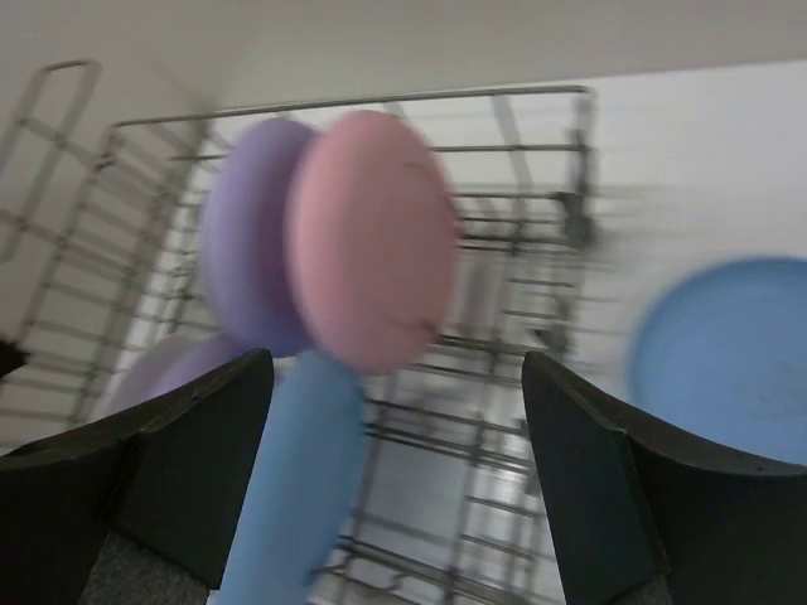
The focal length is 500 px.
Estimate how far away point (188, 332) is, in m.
0.57
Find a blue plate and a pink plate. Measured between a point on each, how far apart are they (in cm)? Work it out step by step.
Blue plate: pixel (719, 358), depth ≈ 36.3 cm
Pink plate: pixel (371, 236), depth ≈ 32.3 cm
Offset across the image ≈ 26.9 cm
Depth offset = 36.3 − 32.3 = 4.0 cm
Total distance = √(offset across the image² + depth offset²) = √(26.9² + 4.0²) = 27.2 cm
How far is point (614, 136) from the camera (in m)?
0.47
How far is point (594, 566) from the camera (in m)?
0.09
